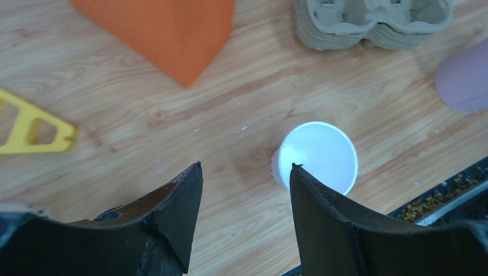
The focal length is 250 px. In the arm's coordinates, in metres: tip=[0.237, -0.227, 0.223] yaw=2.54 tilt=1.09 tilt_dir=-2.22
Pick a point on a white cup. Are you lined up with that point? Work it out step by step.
White cup: pixel (317, 146)
Spot straight below the gripper: (229, 181)
Error right in the image ≈ 0.103 m
Error up in the image ≈ 0.042 m
Image right, in the arm's axes = (cos(yaw), sin(yaw)) = (cos(2.54), sin(2.54)) = (-0.824, 0.566)
Image up, in the arm's axes = (-sin(yaw), cos(yaw)) = (-0.566, -0.824)
Move = error right × image right + error up × image up = 0.103 × (-0.824, 0.566) + 0.042 × (-0.566, -0.824) = (-0.109, 0.024) m
Goal = tip + move = (0.237, -0.227) + (-0.109, 0.024) = (0.128, -0.203) m
Length of the move = √((-0.109)² + 0.024²) = 0.112 m
Lined up (within 0.02 m)? 0.112 ≥ 0.02, so no
